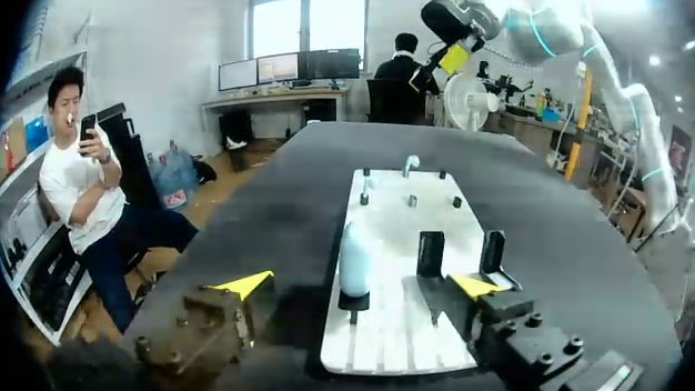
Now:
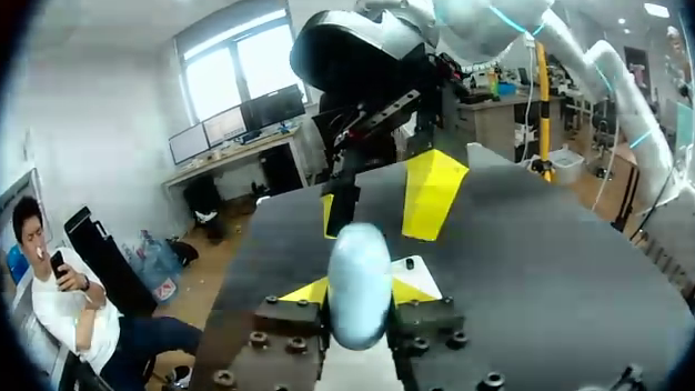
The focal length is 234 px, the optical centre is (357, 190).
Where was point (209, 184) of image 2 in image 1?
[245, 118]
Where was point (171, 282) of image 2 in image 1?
[183, 194]
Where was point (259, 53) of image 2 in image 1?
[329, 11]
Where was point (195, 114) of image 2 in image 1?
[252, 50]
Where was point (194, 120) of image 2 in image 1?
[249, 55]
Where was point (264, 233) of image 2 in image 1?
[313, 140]
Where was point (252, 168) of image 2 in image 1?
[292, 115]
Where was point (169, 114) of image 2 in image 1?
[225, 44]
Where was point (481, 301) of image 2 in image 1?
[496, 216]
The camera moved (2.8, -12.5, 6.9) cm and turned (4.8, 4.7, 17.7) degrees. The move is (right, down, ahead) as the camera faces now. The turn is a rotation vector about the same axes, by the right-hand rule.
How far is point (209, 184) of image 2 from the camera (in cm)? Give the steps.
Match in image 1: (245, 118)
Lens distortion: too large to triangulate
Depth by eye ≈ 247.2 cm
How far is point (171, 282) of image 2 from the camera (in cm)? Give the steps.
Match in image 1: (183, 194)
Lens distortion: too large to triangulate
Depth by eye ≈ 132.0 cm
